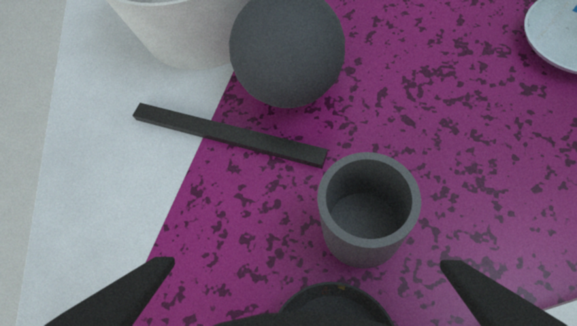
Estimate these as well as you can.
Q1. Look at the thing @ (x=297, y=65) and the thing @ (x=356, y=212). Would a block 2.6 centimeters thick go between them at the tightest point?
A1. yes

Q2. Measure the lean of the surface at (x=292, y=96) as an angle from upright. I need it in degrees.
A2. 0

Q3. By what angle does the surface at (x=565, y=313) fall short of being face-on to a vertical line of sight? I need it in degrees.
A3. 0

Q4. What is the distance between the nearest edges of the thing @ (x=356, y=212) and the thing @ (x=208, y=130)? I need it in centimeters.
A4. 2.1

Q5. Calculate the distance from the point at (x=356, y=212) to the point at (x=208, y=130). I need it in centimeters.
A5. 10.3

